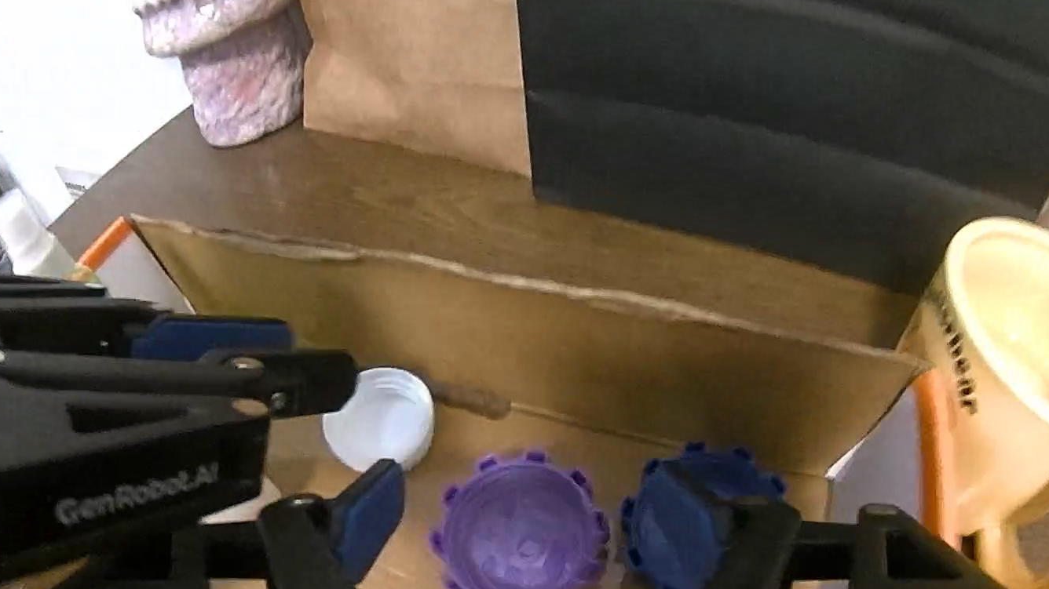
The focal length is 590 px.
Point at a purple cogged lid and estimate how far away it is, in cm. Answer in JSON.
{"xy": [522, 537], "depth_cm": 16.8}
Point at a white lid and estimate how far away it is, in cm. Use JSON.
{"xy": [387, 417], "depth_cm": 20.7}
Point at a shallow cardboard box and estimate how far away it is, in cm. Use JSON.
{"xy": [605, 378], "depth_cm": 19.4}
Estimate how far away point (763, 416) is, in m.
0.177
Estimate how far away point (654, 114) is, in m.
0.252
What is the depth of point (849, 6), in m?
0.174
